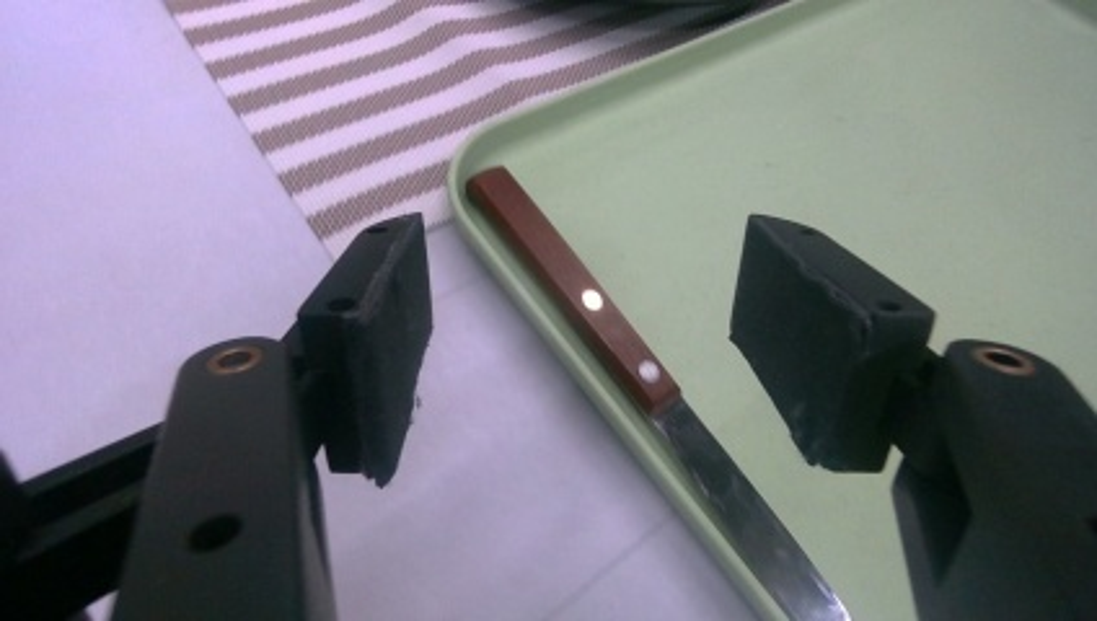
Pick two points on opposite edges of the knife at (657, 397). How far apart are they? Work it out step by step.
Actual size ≈ 1.3 cm
Opposite edges: (642, 410), (677, 383)
Apparent size = √((677 - 642)² + (410 - 383)²) = 44 px
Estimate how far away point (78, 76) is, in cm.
20.7
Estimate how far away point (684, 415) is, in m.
0.164
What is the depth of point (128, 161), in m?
0.190
